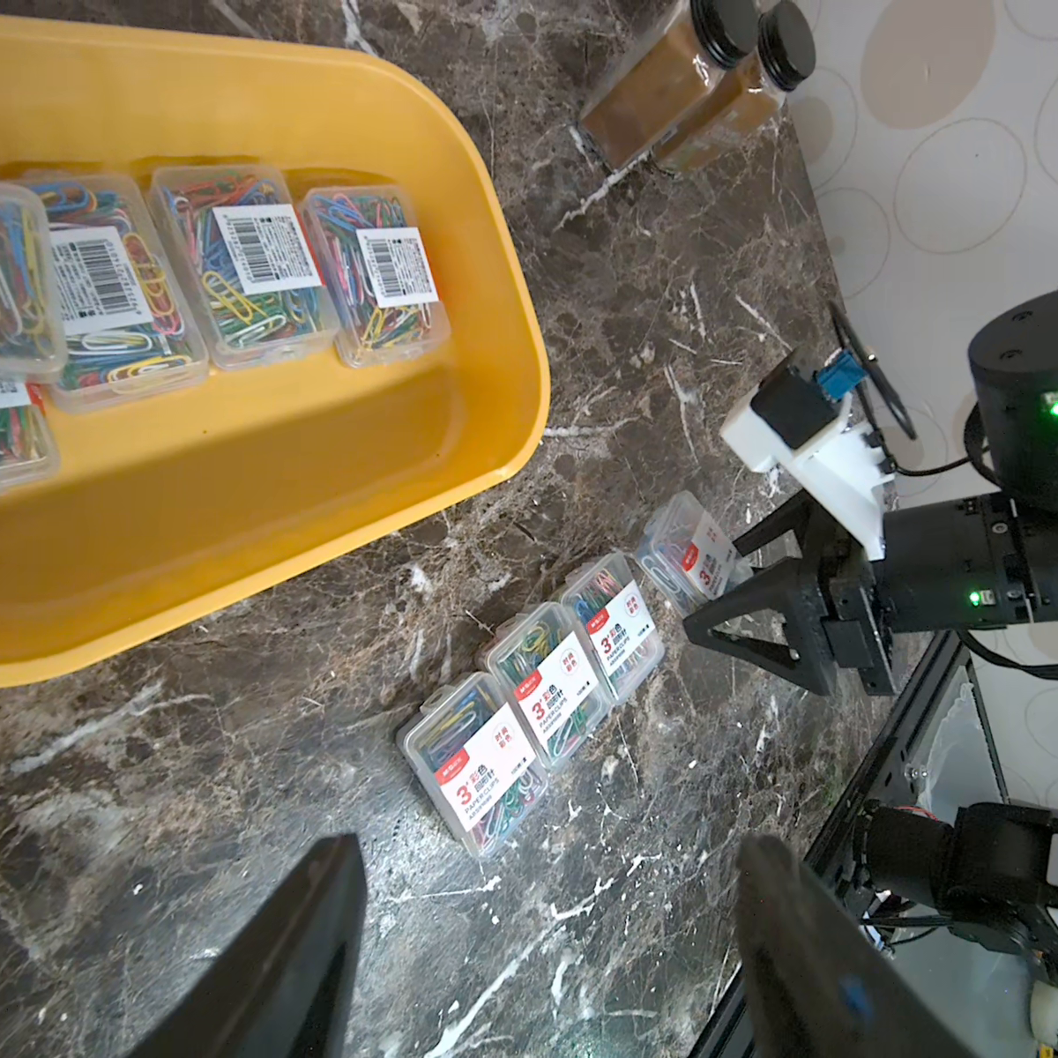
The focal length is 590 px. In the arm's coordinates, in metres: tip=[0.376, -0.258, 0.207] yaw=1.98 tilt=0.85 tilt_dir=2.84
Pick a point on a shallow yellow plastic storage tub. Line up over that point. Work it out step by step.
Shallow yellow plastic storage tub: pixel (216, 487)
Where the gripper would land: (272, 713)
Error right in the picture ≈ -0.027 m
Error up in the picture ≈ 0.087 m
Picture right, in the arm's axes = (cos(yaw), sin(yaw)) = (cos(1.98), sin(1.98)) = (-0.398, 0.917)
Picture up, in the arm's axes = (-sin(yaw), cos(yaw)) = (-0.917, -0.398)
Move = error right · picture right + error up · picture up = -0.027 · (-0.398, 0.917) + 0.087 · (-0.917, -0.398) = (-0.069, -0.059) m
Target = tip + move = (0.376, -0.258) + (-0.069, -0.059) = (0.307, -0.317) m
Distance to move = √((-0.069)² + (-0.059)²) = 0.091 m
Lined up to begin with (within 0.02 m)? 0.091 ≥ 0.02, so no
